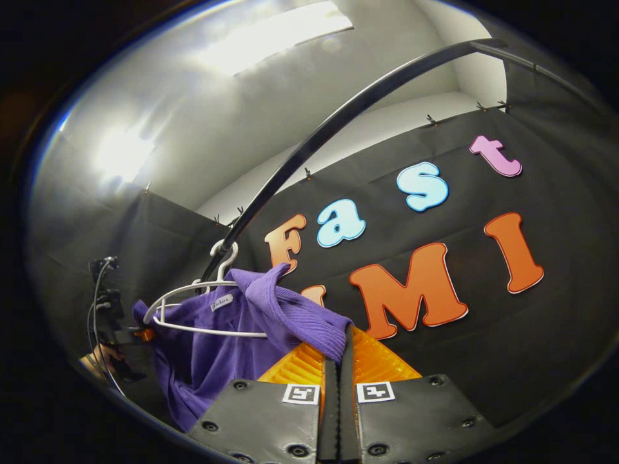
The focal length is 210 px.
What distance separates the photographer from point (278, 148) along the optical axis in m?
2.251

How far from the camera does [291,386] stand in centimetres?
6.4

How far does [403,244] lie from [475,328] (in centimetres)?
45.3

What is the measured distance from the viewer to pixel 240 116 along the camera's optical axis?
1701 mm

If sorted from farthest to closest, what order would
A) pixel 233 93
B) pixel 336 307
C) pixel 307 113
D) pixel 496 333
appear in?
pixel 307 113 → pixel 233 93 → pixel 336 307 → pixel 496 333

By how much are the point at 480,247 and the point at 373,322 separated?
0.498m

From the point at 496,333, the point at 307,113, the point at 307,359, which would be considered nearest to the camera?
the point at 307,359

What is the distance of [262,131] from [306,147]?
2166 mm

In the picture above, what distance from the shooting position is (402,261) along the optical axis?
0.688m

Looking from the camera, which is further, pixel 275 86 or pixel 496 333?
pixel 275 86

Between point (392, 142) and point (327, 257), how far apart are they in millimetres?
760

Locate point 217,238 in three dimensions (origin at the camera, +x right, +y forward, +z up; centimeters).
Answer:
(-62.8, 131.2, -4.3)

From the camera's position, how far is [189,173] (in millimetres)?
2262

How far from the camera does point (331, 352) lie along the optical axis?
96mm

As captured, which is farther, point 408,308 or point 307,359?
point 408,308

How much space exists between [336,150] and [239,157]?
3.939 feet

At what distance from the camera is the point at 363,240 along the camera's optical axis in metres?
0.822

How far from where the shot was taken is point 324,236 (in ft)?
3.128

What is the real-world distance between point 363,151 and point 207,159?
1957 millimetres

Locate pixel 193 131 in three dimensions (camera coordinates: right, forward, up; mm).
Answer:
(-1259, 1692, 1196)

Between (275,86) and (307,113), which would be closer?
(275,86)

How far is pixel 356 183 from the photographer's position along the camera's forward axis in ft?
3.189

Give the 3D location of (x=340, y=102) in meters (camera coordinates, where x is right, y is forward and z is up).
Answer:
(0.264, 1.723, 1.510)
